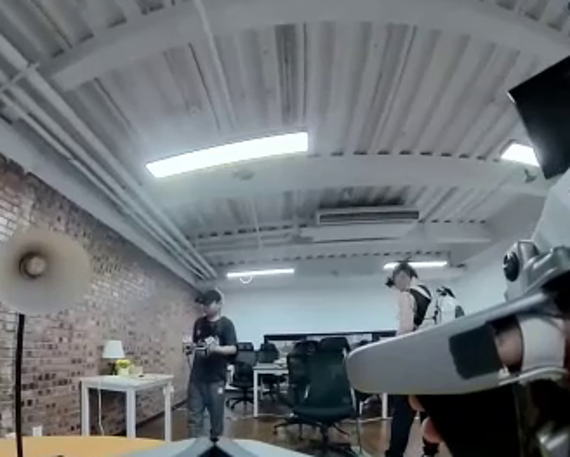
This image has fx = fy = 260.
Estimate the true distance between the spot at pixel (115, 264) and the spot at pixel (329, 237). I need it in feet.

9.4 ft

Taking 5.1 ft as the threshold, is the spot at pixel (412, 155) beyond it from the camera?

Yep

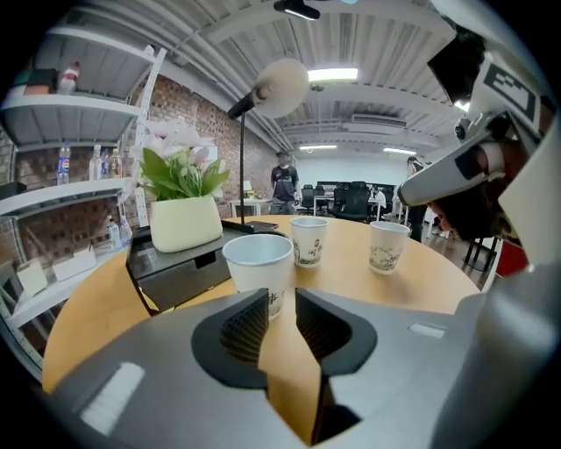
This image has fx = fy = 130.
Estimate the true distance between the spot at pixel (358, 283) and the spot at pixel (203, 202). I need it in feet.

0.9 ft

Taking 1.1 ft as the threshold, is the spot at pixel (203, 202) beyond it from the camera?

Nope

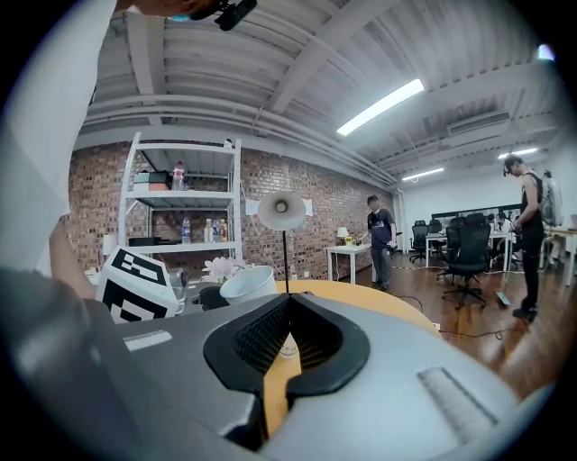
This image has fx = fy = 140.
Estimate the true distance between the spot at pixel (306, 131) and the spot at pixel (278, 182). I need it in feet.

2.9 ft

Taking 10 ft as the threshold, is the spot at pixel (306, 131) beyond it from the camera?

Nope

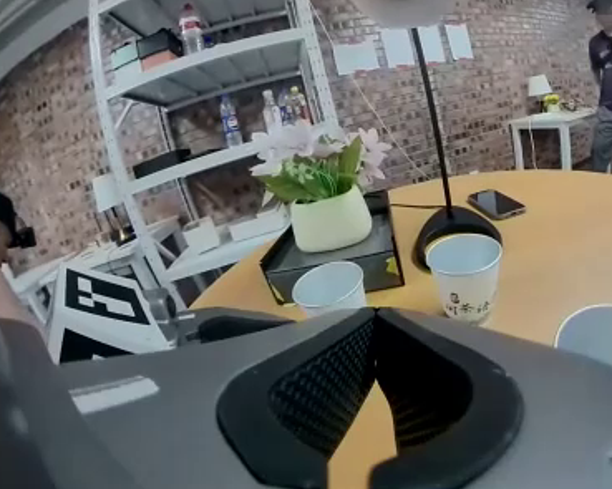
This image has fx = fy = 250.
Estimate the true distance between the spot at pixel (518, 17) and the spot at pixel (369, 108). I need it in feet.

5.8 ft

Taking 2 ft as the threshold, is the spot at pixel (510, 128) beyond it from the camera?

Yep

